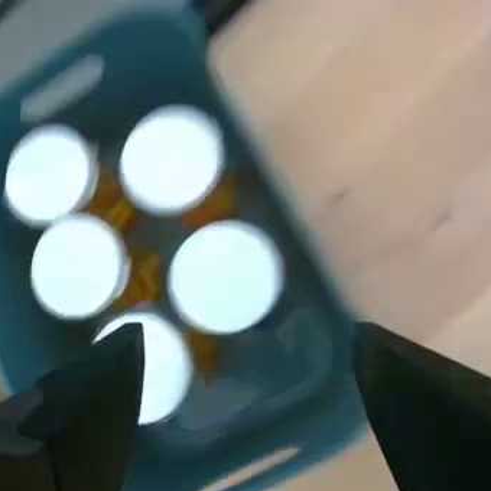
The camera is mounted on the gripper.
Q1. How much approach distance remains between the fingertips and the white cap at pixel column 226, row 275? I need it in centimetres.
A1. 7.5 centimetres

